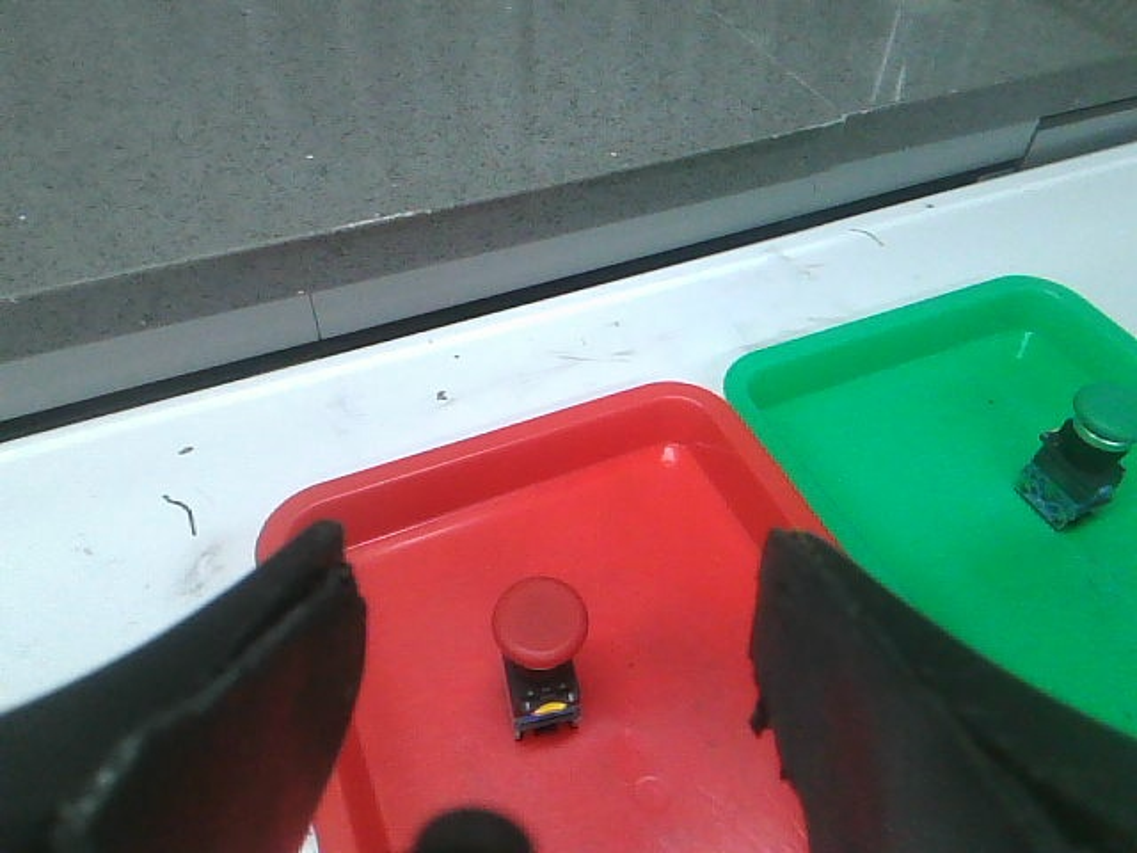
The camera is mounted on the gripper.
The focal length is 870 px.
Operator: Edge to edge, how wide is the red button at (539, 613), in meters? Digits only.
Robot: 0.037
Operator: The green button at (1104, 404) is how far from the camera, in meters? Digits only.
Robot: 0.433
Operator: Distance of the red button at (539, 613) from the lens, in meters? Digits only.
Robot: 0.344
